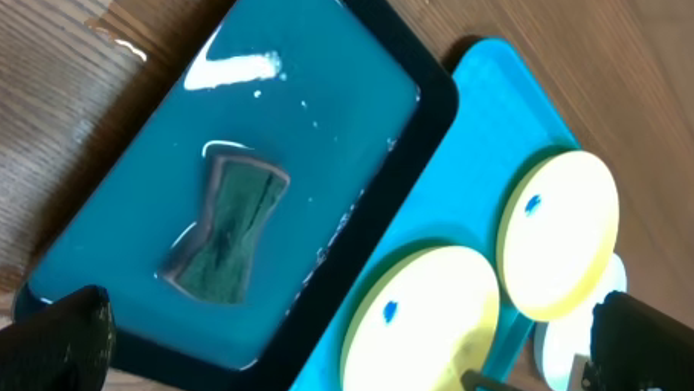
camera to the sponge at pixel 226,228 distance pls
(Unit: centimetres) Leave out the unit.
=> 30.4
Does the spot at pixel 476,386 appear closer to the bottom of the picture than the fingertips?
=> yes
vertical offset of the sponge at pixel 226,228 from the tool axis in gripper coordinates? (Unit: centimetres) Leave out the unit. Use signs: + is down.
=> 11.2
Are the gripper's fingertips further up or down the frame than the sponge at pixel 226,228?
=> down
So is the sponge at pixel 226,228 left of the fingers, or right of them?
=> left
